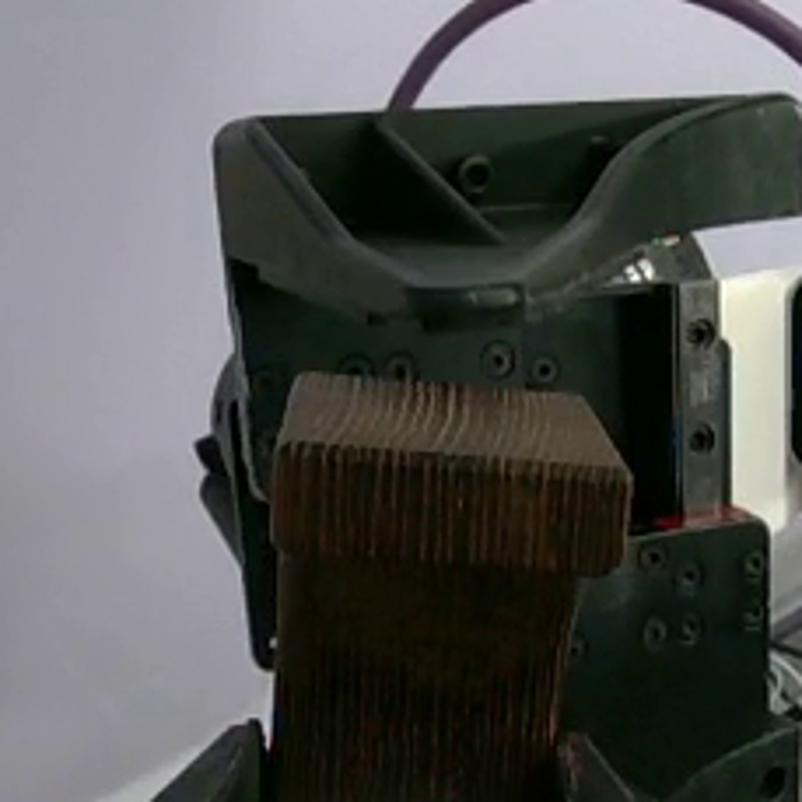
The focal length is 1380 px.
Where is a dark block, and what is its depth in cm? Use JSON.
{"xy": [432, 544], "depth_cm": 12.3}
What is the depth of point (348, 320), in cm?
23.2
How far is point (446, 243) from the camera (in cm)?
19.3
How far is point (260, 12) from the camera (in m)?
0.758
